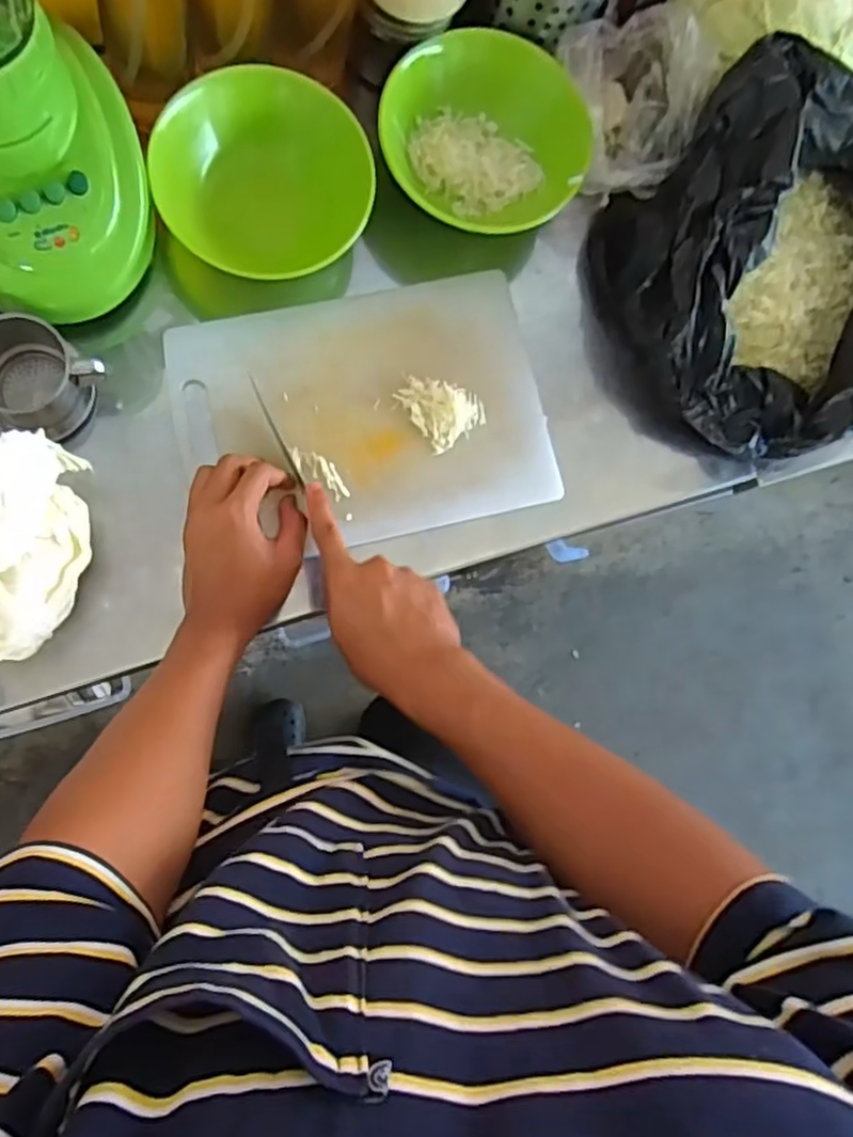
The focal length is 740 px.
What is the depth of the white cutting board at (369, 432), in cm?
61.0
